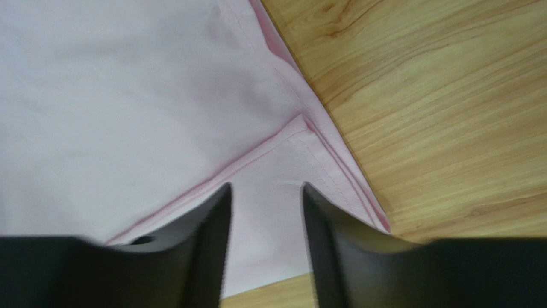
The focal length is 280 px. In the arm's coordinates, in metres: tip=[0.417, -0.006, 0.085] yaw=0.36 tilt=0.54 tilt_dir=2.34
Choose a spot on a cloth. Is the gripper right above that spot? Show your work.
Cloth: pixel (160, 104)
Where the gripper would land: (290, 142)
Offset right in the image ≈ -0.108 m
Offset up in the image ≈ 0.026 m
Image right, in the arm's axes = (cos(yaw), sin(yaw)) = (cos(0.36), sin(0.36)) = (0.936, 0.352)
Image up, in the arm's axes = (-sin(yaw), cos(yaw)) = (-0.352, 0.936)
Move = offset right × image right + offset up × image up = -0.108 × (0.936, 0.352) + 0.026 × (-0.352, 0.936) = (-0.110, -0.014) m
Goal = tip + move = (0.417, -0.006) + (-0.110, -0.014) = (0.307, -0.020) m
Distance to move = √((-0.110)² + (-0.014)²) = 0.111 m
Lined up (within 0.02 m)? 0.111 ≥ 0.02, so no
